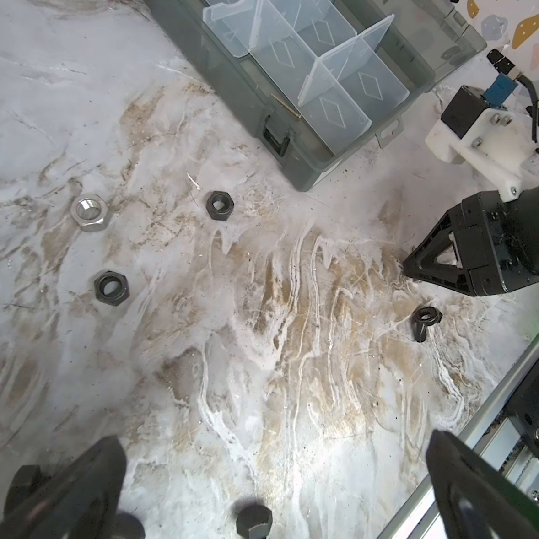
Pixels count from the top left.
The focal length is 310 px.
[request] you're the gripper. is the black bolt at [254, 520] less than 3 inches from your fingertips?
1. No 2. Yes
[reply] 1
[request] How would the gripper need to translate, in its own coordinates, for its tips to touch the grey organiser box at [220, 80]?
1. 1.9 inches to the left, 4.5 inches up and 10.7 inches forward 2. 1.9 inches to the right, 4.5 inches up and 10.7 inches forward 3. 1.9 inches to the right, 4.5 inches down and 10.7 inches forward 4. 1.9 inches to the left, 4.5 inches down and 10.7 inches forward
[reply] 1
[request] How far left or right of the fingertips is the black winged nut at [426, 318]?
1. 5.7 inches to the right 2. 5.7 inches to the left
[reply] 1
[request] how much further does the gripper need to advance to be level with the black winged nut at [426, 318]
1. 7.2 inches 2. 3.5 inches
[reply] 1
